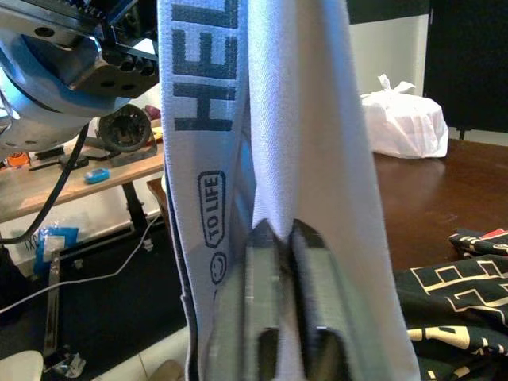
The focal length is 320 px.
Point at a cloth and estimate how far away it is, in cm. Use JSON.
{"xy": [265, 136], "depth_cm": 9.3}
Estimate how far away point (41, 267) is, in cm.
128.2
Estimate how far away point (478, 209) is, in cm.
49.3
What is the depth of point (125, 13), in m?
0.14
